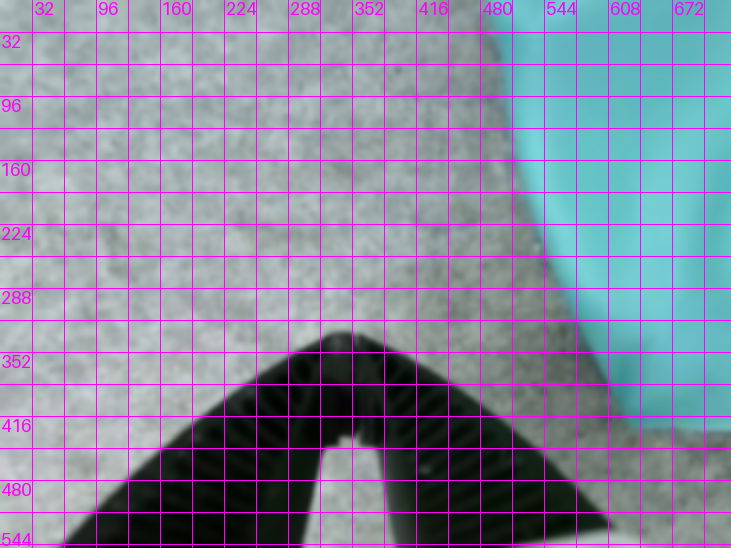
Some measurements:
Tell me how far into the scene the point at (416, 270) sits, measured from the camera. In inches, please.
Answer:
8.8 inches
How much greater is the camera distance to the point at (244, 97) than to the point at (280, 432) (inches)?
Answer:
4.0 inches
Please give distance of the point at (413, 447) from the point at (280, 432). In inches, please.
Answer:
0.8 inches
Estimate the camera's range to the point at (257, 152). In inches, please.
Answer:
8.4 inches
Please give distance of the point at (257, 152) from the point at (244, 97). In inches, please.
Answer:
0.7 inches
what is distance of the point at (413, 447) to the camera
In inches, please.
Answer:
4.0 inches
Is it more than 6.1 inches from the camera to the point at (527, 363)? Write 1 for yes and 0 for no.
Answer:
1
